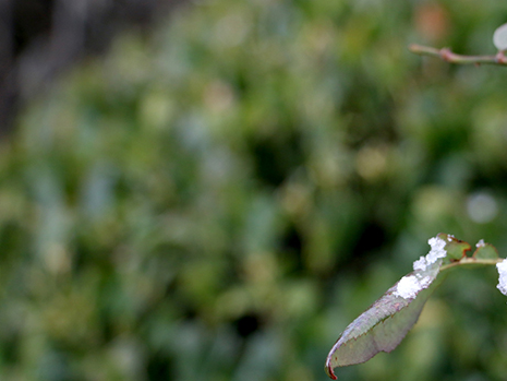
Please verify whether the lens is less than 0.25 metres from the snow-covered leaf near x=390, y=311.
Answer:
Yep
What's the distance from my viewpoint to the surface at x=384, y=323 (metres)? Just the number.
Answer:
0.16
